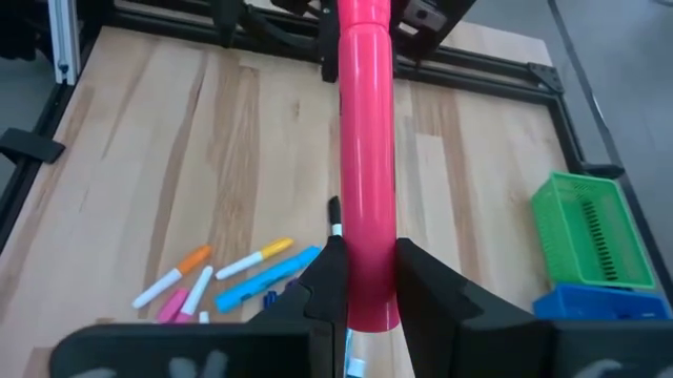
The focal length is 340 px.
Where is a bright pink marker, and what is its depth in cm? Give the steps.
Location: (365, 51)
Opposite edges: (341, 166), (393, 165)
Size in pixels = √((393 − 341)² + (166 − 165)²) = 52 px
Physical size ≈ 1.6 cm
Distance = focal length × physical size ÷ size in pixels = 340 × 1.6 ÷ 52 = 10.5 cm
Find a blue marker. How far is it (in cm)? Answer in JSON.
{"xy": [229, 299], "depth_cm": 34.1}
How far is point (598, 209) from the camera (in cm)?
49.5
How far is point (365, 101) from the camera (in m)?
0.10
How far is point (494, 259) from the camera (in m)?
0.45
